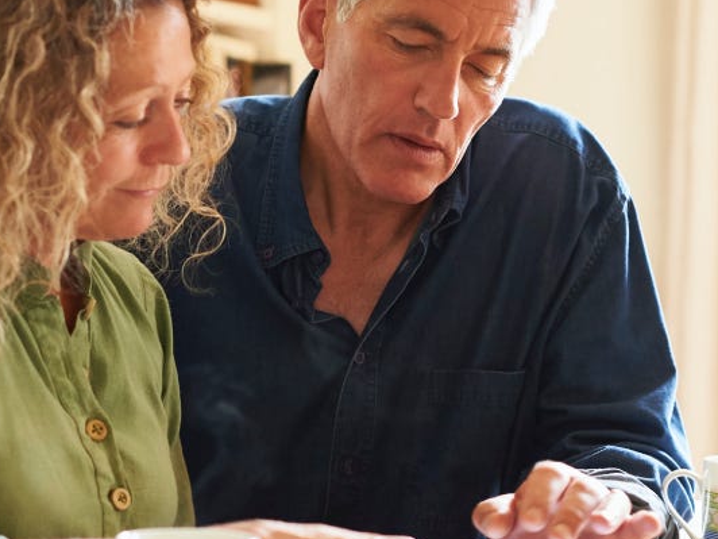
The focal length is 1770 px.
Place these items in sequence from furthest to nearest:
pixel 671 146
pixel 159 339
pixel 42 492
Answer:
pixel 671 146, pixel 159 339, pixel 42 492

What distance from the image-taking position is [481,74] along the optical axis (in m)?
1.81

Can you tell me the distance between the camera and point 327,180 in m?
1.95

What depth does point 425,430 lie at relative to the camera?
1.85 metres

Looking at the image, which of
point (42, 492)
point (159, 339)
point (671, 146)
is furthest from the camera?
point (671, 146)

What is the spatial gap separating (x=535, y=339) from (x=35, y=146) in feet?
2.28

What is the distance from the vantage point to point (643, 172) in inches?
149

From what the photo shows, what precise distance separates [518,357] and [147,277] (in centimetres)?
42

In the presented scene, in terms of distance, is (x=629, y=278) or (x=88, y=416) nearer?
(x=88, y=416)

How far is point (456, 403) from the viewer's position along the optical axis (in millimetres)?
1845

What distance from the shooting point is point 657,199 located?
3.76 meters

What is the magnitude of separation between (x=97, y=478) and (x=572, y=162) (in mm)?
760

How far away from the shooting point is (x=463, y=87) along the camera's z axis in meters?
1.79

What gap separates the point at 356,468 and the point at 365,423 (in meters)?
0.05

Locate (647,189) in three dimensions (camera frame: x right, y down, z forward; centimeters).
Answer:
(62, -17, 379)

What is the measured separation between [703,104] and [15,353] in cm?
248

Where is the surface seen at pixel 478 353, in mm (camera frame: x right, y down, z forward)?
(125, 87, 1851)

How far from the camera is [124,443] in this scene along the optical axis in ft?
4.75

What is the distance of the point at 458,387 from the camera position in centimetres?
184

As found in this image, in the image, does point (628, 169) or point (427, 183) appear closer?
point (427, 183)

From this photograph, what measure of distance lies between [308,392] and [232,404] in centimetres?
8

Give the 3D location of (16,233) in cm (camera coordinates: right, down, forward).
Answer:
(-25, -3, 133)

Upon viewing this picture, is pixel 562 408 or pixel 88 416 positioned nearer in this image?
pixel 88 416
